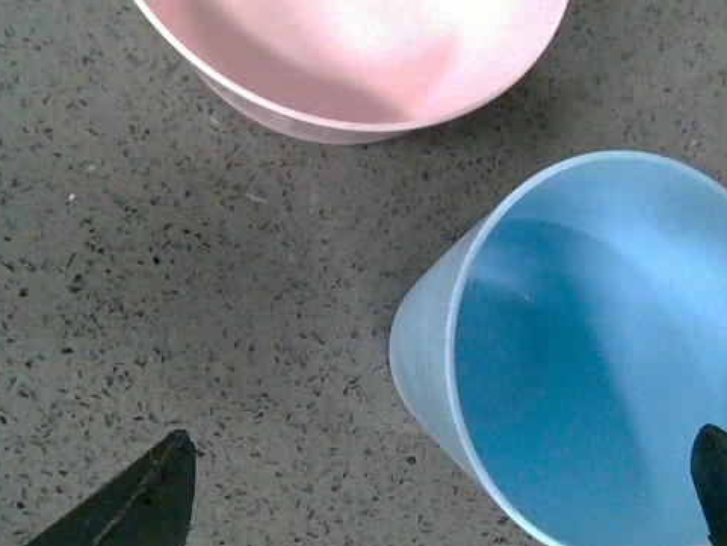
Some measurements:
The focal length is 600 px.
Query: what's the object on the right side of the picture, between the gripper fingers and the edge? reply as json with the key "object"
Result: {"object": "blue bowl or cup"}
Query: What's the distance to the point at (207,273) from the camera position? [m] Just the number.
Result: 0.17
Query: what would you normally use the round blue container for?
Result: holding food or drink
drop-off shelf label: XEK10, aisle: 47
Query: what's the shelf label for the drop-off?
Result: the drop-off shelf label is XEK10.
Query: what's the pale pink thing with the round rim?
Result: a bowl or cup
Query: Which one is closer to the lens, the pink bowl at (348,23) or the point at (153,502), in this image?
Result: point at (153,502)
